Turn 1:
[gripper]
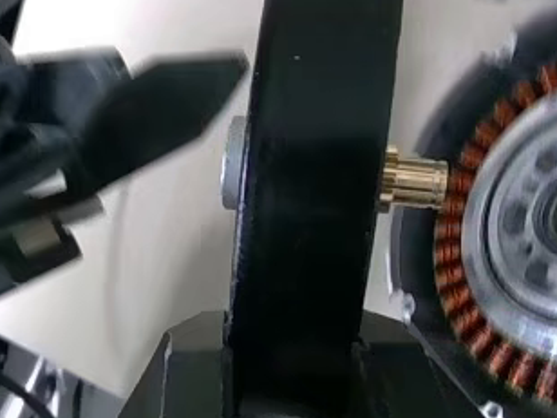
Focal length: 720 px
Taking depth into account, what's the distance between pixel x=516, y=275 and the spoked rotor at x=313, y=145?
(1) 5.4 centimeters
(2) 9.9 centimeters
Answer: (2)
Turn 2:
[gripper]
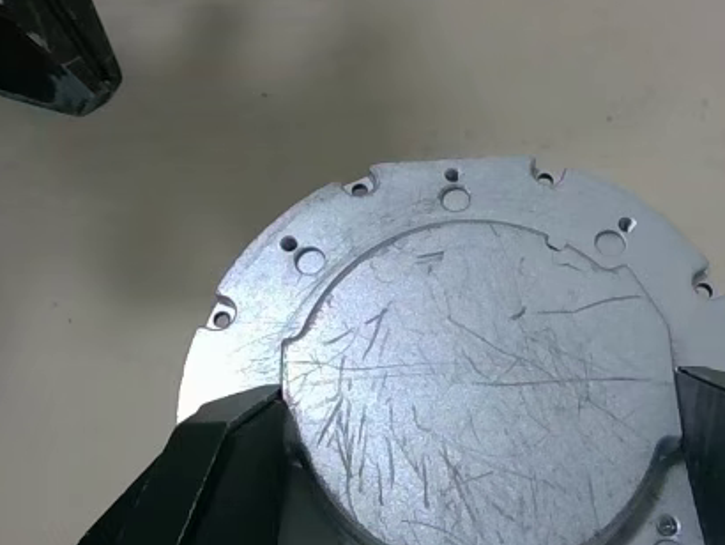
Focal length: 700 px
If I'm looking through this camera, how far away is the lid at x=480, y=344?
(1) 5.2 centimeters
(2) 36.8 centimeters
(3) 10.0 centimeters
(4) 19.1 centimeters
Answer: (3)
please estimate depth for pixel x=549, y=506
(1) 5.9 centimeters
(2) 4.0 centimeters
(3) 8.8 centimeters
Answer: (3)
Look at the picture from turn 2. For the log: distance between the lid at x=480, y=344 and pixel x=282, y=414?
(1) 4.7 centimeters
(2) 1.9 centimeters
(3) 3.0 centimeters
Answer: (3)
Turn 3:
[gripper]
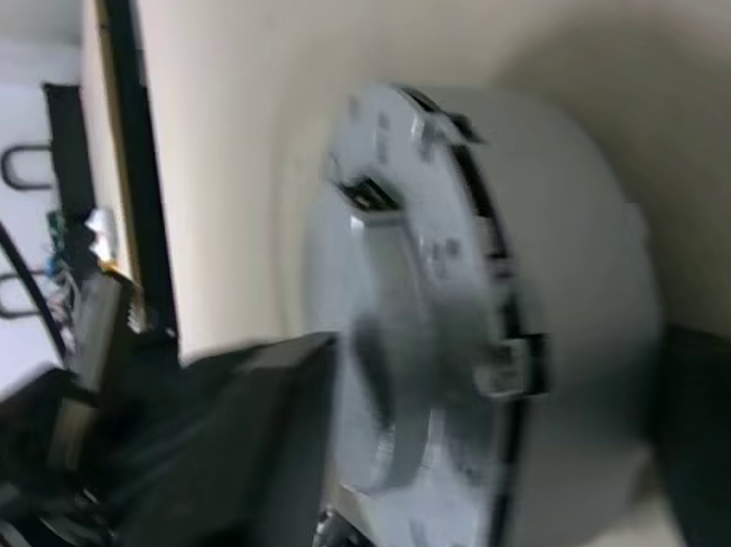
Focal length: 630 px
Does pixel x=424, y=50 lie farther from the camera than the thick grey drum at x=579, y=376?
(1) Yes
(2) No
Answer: (1)
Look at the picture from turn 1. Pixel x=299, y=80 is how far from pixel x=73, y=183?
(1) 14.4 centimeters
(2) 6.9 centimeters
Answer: (1)
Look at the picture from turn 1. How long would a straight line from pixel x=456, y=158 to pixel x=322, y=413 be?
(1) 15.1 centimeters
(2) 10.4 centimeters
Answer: (2)
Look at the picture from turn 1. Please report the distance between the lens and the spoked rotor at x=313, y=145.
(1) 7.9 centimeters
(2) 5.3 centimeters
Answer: (1)
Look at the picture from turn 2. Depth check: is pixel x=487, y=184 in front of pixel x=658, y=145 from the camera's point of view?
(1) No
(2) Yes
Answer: (2)
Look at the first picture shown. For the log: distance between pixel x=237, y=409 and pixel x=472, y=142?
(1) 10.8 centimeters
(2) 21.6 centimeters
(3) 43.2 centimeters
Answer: (1)
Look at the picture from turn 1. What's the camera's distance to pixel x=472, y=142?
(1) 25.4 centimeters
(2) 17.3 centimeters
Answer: (2)
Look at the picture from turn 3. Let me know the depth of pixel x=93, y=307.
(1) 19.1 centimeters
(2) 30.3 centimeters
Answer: (1)
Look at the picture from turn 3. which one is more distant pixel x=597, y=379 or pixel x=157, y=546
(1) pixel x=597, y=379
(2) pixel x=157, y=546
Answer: (1)
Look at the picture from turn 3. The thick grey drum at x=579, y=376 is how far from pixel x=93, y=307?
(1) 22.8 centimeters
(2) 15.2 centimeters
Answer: (2)
